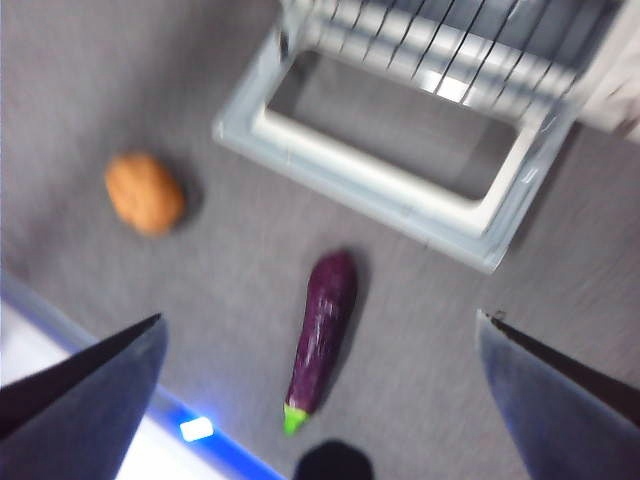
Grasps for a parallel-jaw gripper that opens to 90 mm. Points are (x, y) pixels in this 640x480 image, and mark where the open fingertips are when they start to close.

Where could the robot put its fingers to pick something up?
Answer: [[292, 334], [355, 347]]

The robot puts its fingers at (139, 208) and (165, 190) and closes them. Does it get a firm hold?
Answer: No

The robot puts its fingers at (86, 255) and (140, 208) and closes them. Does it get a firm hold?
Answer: No

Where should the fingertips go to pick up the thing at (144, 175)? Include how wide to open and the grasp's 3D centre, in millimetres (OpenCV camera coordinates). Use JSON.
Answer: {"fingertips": [[137, 236], [152, 154]], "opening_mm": 88, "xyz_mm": [-188, -45, 465]}

